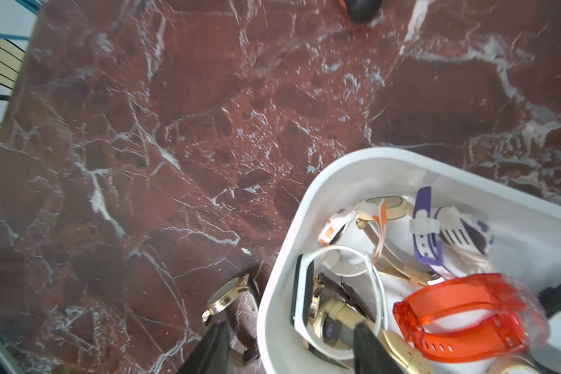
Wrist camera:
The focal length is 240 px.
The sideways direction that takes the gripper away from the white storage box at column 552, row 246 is left.
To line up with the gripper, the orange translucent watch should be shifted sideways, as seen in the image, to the left.
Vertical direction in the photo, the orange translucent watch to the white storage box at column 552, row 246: up.
